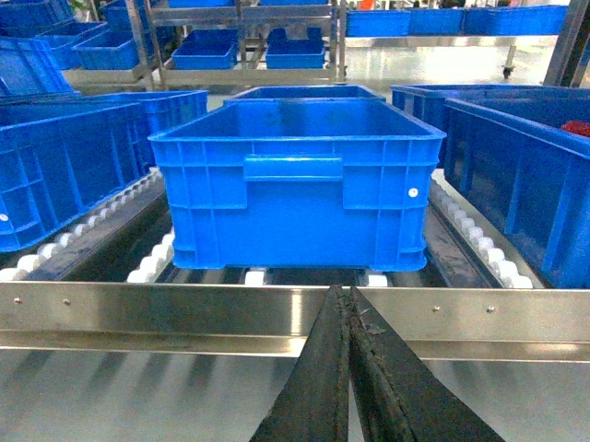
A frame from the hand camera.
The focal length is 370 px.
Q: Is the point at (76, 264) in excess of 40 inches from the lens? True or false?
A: False
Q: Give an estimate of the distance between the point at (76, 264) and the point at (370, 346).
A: Around 18 inches.
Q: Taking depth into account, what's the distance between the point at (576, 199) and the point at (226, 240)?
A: They're about 15 inches apart.
